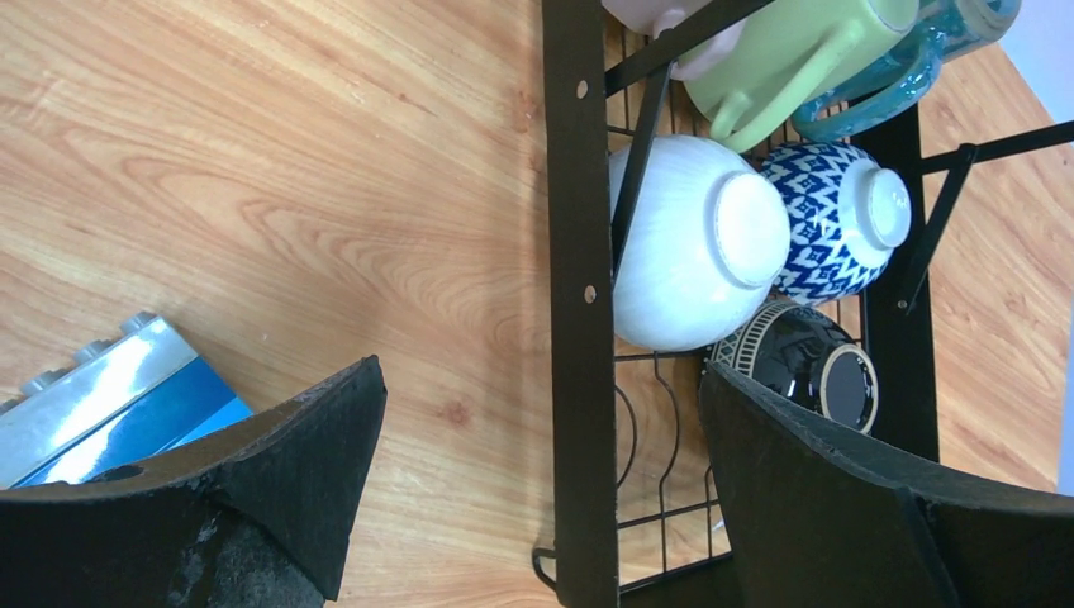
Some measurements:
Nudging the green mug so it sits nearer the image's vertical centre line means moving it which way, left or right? left
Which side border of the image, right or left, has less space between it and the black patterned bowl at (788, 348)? right
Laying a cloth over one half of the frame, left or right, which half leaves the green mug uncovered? left
